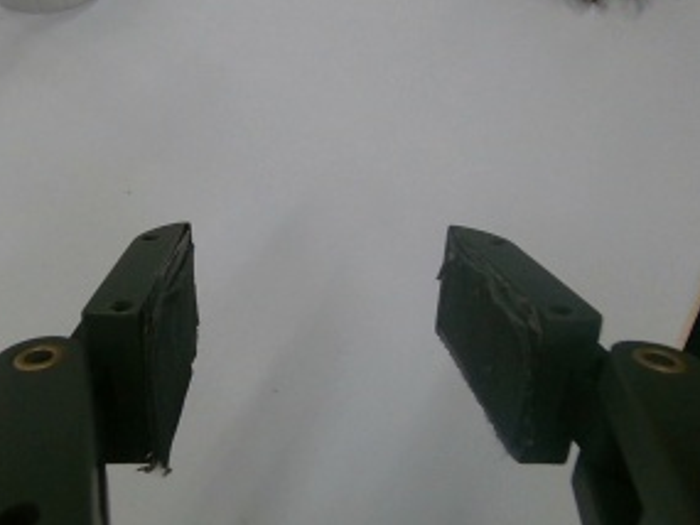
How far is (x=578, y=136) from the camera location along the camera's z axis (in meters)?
0.22

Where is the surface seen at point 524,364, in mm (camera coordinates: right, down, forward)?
(26, 16, 85)

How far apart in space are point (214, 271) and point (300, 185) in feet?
0.15

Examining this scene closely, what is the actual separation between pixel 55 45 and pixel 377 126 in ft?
0.43

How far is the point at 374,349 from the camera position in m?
0.17

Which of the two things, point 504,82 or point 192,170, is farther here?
point 504,82

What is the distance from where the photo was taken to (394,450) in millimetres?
163

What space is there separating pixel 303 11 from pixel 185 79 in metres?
0.06

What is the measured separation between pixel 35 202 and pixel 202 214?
0.06 metres

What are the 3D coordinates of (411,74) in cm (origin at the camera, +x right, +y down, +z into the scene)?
(2.3, -7.4, 21.7)

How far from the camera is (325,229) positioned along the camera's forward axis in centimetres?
18.7

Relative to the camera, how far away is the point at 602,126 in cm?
22.0

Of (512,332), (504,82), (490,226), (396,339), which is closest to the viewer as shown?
(512,332)

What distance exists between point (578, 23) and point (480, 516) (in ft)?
0.66

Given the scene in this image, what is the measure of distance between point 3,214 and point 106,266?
42mm

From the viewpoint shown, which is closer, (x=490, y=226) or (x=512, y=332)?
(x=512, y=332)

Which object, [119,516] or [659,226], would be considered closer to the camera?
[119,516]

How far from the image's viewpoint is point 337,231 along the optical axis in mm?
187

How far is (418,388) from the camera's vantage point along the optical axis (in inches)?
6.74

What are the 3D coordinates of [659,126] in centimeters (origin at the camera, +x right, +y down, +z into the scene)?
(11.9, -5.3, 22.4)

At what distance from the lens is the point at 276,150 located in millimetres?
195

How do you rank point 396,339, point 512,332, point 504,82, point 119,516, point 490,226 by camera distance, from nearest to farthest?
point 512,332 < point 119,516 < point 396,339 < point 490,226 < point 504,82

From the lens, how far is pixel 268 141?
0.644 ft
